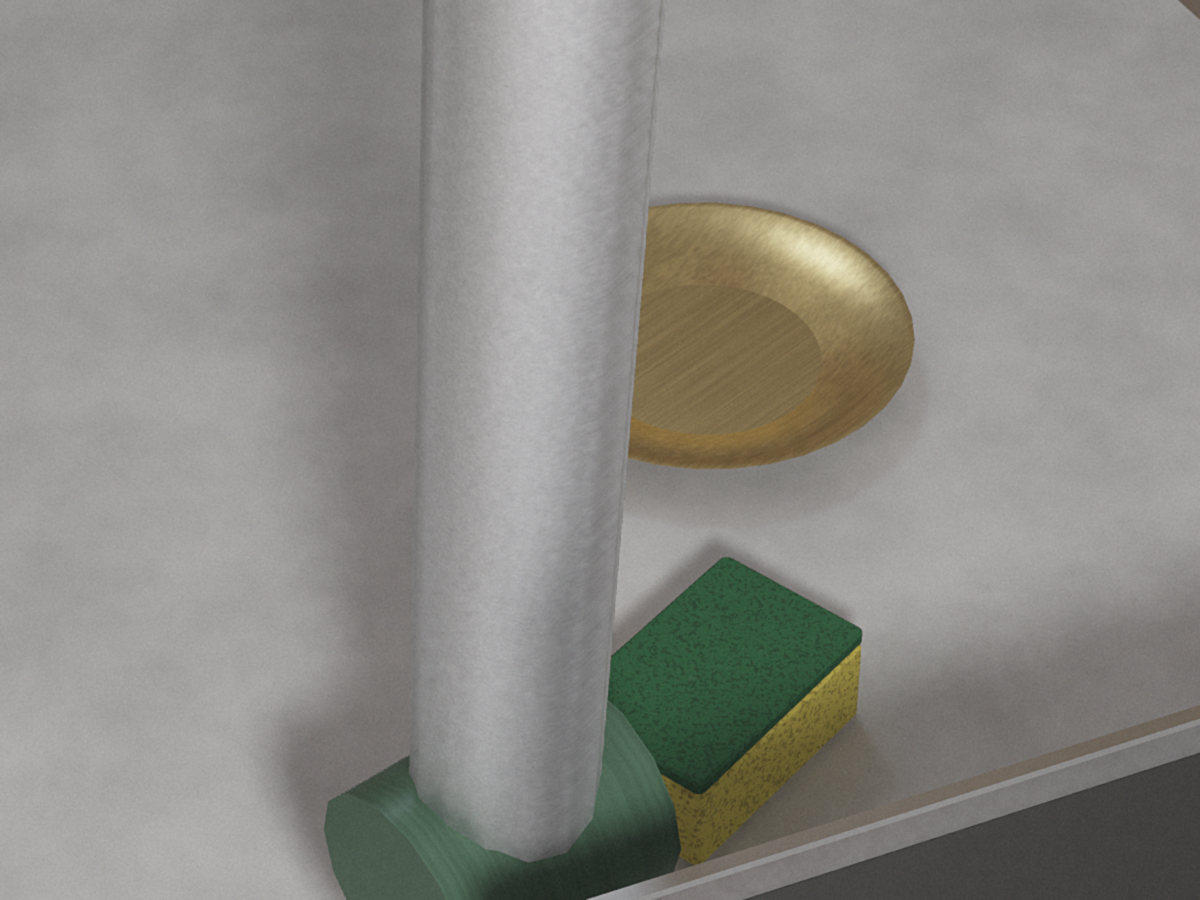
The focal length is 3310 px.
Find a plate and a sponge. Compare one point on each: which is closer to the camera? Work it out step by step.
Plate: at (759, 338), depth ≈ 126.9 cm
Sponge: at (734, 695), depth ≈ 107.7 cm
Compare the depths: 107.7 < 126.9
Closer to the camera: sponge
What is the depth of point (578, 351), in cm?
76.0
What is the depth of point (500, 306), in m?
0.75
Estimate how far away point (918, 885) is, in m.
0.82
